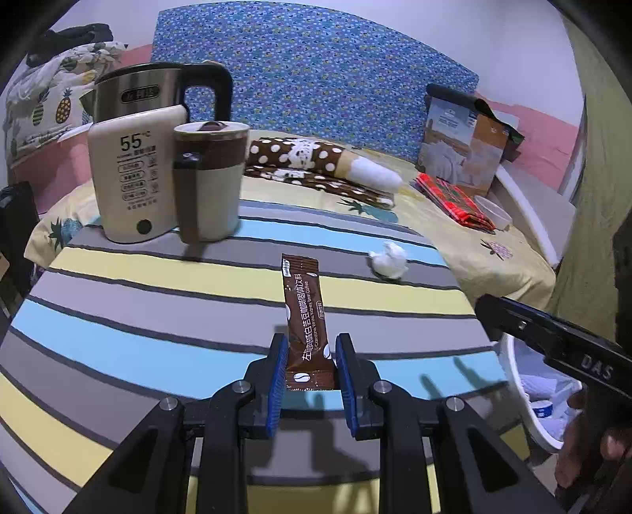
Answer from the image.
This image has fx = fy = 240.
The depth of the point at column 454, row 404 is 6.2 centimeters.
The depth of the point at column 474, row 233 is 72.0 centimeters.
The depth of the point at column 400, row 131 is 118.5 centimeters.
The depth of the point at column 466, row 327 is 25.2 centimeters.
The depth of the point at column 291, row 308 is 13.6 centimeters.
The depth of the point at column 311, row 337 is 12.4 centimeters.
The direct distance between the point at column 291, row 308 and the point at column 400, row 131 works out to 146.7 centimeters.
